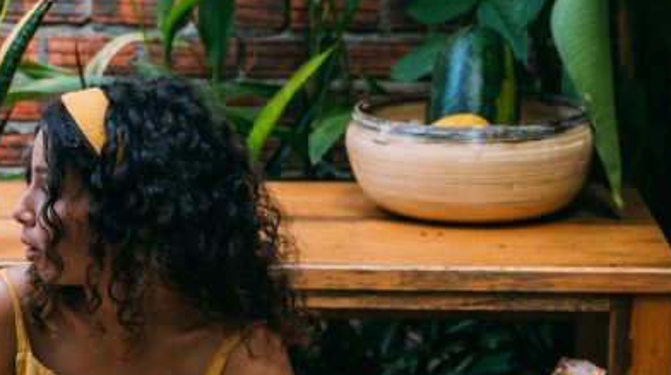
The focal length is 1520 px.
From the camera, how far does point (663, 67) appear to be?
108 inches

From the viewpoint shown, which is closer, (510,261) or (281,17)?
(510,261)

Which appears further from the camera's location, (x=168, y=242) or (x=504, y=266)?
(x=504, y=266)

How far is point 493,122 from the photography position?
226 cm

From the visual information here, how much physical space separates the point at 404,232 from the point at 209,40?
574 mm

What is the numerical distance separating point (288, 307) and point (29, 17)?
68 cm

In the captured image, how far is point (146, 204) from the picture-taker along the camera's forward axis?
58.7 inches

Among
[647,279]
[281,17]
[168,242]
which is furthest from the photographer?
[281,17]

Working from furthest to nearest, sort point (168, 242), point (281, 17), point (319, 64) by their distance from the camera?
1. point (281, 17)
2. point (319, 64)
3. point (168, 242)

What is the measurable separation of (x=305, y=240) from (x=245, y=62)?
34.9 inches

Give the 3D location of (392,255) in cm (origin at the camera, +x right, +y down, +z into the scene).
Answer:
(8, 9, 205)

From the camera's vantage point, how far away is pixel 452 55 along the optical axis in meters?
2.25

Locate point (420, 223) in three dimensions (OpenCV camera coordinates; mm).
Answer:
(124, 53, 2223)

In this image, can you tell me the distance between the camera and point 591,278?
6.53 feet

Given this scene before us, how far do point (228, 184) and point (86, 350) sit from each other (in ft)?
0.87

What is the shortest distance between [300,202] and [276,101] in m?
0.16

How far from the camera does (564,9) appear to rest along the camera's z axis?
6.82 feet

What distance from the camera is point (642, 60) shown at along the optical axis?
2.74m

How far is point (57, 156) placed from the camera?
58.8 inches

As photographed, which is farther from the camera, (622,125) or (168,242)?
(622,125)

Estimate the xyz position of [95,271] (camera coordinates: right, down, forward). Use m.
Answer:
(-0.24, 0.09, 1.54)

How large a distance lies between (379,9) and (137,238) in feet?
4.96

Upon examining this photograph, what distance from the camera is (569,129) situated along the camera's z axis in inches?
85.8
